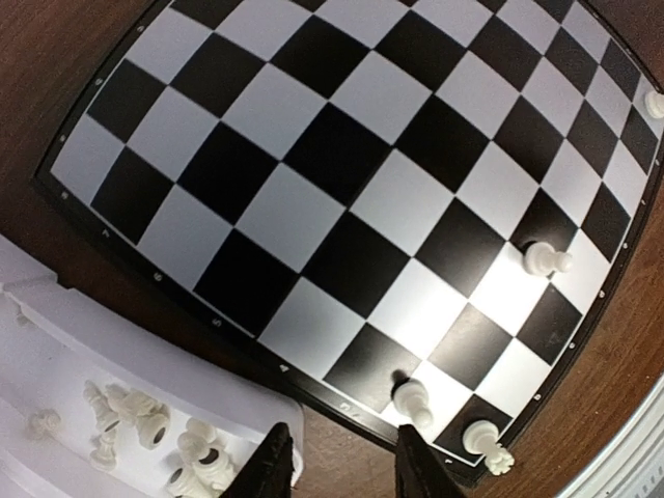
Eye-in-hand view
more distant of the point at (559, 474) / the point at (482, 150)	The point at (559, 474).
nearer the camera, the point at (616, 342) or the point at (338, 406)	The point at (338, 406).
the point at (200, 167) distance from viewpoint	130 mm.
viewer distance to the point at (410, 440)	81 mm.
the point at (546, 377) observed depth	149 mm.
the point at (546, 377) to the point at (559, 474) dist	103 mm.
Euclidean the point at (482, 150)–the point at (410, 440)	117 mm.
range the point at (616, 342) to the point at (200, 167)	251 mm.
